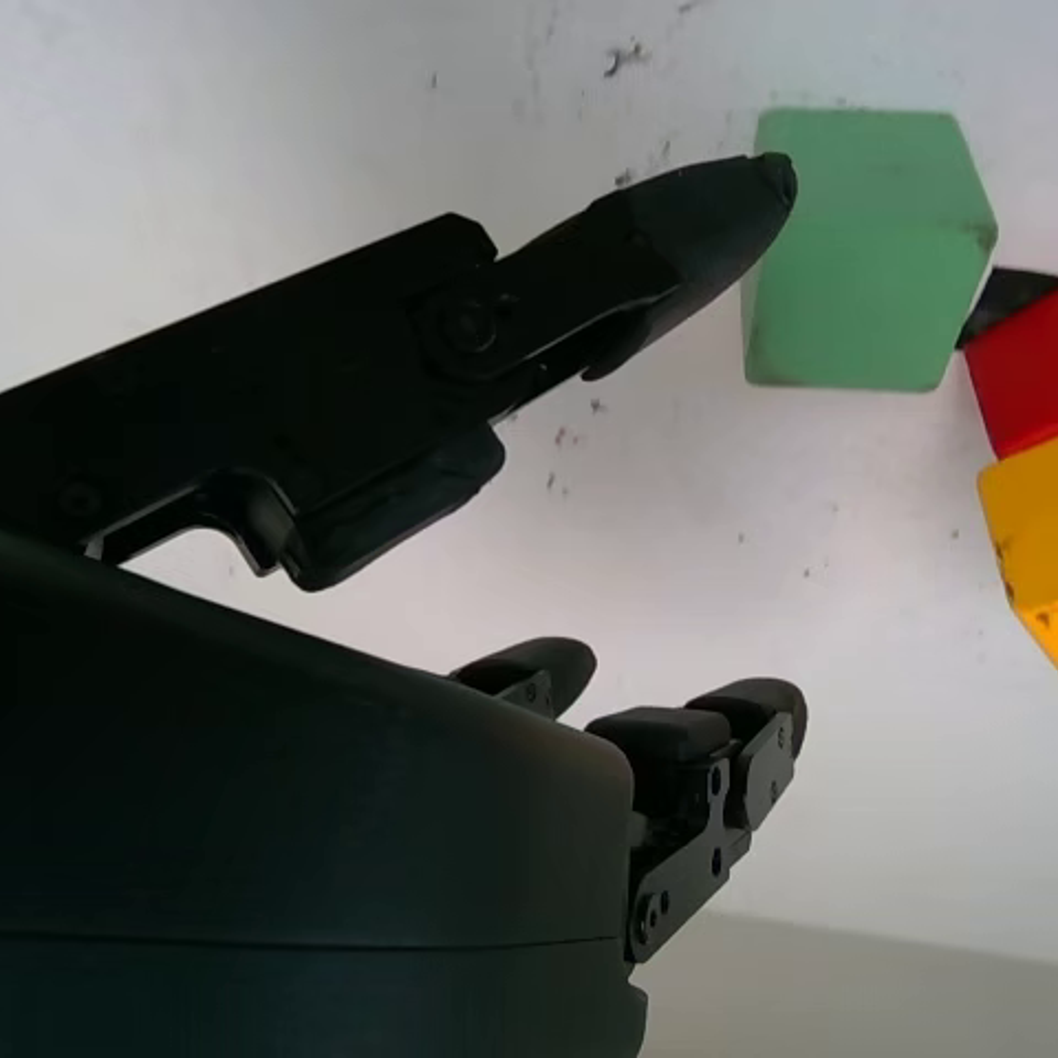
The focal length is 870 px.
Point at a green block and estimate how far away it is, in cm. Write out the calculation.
Location: (858, 298)
Edges: (864, 386), (875, 113)
Size in pixels = √((875 - 864)² + (386 - 113)²) = 273 px
Actual size ≈ 6.4 cm
Distance = focal length × actual size / size in pixels = 870 × 6.4 / 273 = 20.4 cm
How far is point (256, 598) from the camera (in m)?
0.402
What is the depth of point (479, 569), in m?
0.371
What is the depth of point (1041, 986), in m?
0.764
